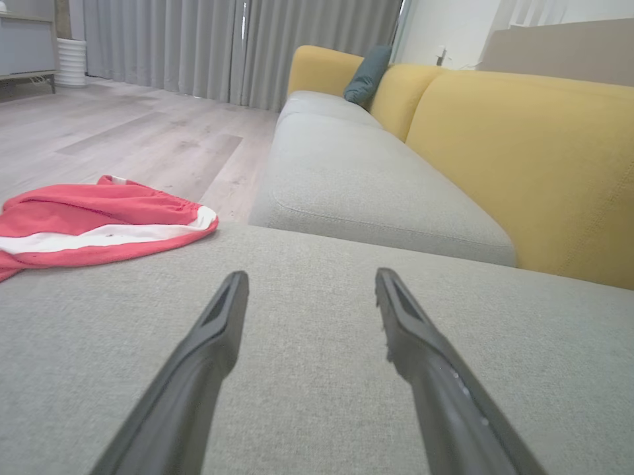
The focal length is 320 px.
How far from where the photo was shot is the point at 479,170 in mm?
937

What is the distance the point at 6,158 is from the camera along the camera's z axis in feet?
4.146

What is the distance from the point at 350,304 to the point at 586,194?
573mm

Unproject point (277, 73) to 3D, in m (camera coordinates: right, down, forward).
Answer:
(-0.420, -1.722, 3.423)

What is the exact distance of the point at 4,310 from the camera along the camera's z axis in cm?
23.7

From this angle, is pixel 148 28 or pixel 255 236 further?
pixel 148 28

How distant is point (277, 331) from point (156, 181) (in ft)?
4.343

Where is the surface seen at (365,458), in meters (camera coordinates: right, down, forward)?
(0.029, 0.134, 0.188)

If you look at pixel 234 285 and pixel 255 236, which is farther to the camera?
pixel 255 236

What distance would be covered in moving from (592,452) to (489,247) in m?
0.486

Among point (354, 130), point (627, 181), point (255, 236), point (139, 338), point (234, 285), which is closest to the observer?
point (234, 285)

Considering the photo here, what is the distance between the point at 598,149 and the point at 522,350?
1.700ft

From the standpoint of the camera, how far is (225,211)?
4.123ft

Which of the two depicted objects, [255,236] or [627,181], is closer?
[255,236]

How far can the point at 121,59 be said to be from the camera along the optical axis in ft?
10.687

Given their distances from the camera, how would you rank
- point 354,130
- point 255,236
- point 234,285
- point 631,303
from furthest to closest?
point 354,130 > point 631,303 > point 255,236 > point 234,285

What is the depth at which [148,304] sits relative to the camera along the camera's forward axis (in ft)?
0.867

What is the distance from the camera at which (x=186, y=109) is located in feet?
9.073

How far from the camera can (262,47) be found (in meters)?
3.301

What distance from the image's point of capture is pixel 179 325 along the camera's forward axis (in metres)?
0.249

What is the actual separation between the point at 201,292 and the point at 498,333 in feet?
0.938

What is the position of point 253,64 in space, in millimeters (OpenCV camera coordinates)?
(-654, -1791, 3374)

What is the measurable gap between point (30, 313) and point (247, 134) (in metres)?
2.346
